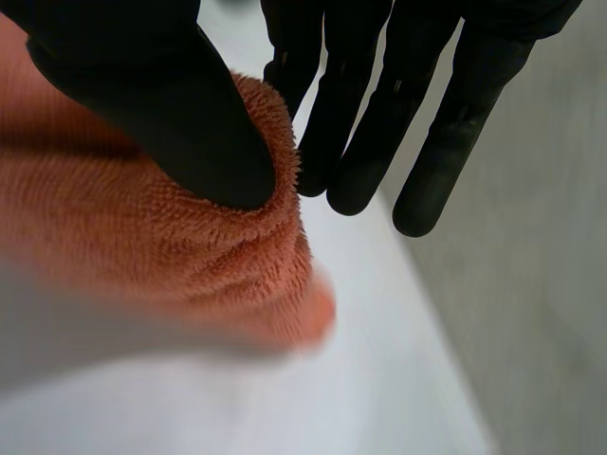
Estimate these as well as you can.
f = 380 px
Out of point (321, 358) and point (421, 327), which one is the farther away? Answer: Point (421, 327) sits farther back.
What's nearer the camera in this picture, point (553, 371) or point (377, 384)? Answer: point (377, 384)
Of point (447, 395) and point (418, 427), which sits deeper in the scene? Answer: It would be point (447, 395).
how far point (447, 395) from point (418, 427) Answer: My estimate is 13.1 centimeters.
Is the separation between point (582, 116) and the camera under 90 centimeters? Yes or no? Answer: yes
